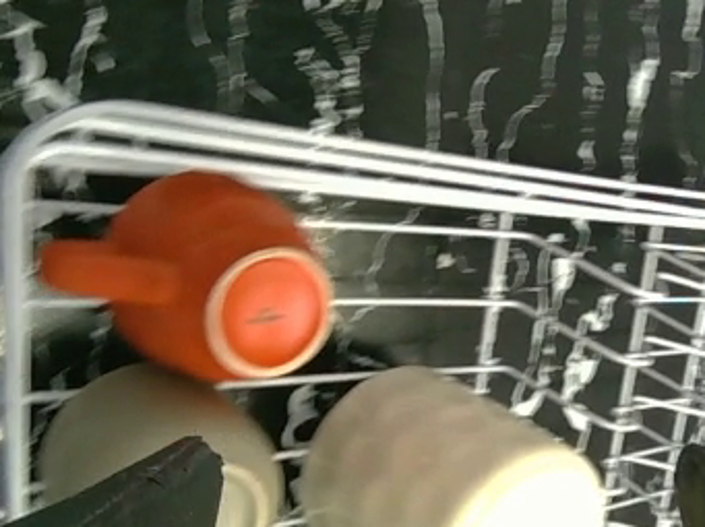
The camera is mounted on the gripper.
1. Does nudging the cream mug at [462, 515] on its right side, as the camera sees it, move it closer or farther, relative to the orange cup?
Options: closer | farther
closer
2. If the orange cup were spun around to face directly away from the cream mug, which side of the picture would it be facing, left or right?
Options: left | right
left
